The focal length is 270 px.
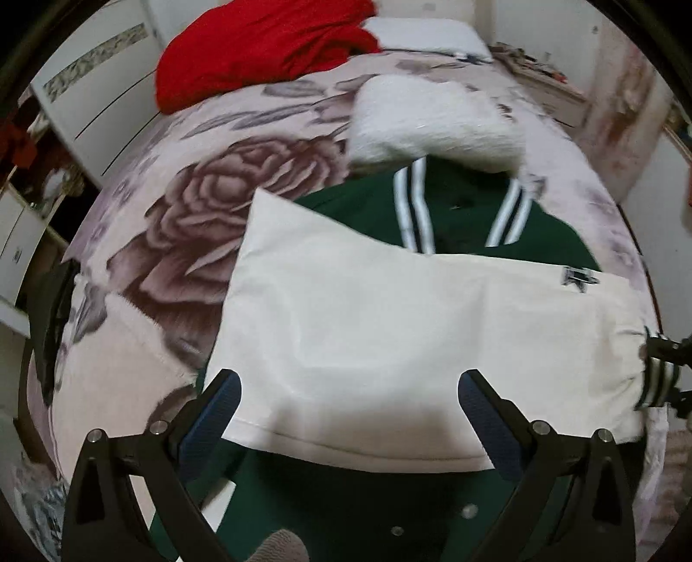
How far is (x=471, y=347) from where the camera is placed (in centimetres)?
19.3

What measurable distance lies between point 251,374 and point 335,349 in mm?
68

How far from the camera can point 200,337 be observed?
237mm

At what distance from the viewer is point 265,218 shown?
24.4 centimetres

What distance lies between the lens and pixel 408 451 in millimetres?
161

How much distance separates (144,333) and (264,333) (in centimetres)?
15.5

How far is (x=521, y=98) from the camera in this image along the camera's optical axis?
46.2 cm

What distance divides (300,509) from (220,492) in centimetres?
6.9

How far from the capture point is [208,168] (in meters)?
0.373

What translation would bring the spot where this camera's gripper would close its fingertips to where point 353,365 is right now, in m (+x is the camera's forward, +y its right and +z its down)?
(0.059, 0.003, 0.018)

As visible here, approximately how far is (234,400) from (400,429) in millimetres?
123

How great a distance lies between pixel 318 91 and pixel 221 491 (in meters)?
0.717

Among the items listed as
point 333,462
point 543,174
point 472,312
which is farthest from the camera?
point 543,174

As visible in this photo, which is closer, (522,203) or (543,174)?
(522,203)

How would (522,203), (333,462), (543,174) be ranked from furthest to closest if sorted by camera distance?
(543,174) → (522,203) → (333,462)

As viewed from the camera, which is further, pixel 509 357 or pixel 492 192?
pixel 492 192

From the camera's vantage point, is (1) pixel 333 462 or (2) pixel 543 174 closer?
(1) pixel 333 462

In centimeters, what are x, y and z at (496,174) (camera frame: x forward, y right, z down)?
(27.3, 18.5, -15.1)

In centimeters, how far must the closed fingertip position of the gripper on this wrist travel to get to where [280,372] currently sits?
8.2

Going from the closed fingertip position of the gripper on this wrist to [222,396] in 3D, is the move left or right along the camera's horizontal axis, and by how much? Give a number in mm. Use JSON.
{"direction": "left", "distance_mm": 48}

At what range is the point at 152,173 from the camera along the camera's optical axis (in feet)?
1.376

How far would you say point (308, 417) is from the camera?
0.174m

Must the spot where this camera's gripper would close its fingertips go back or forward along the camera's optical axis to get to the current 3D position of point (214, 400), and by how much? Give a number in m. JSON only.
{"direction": "back", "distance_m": 0.051}

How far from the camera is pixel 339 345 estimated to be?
19.7 cm

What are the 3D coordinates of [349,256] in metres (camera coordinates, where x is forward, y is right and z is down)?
(0.229, -0.001, -0.032)

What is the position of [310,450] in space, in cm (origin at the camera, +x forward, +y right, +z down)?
(16.4, -2.8, 11.2)

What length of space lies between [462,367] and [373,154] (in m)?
0.253
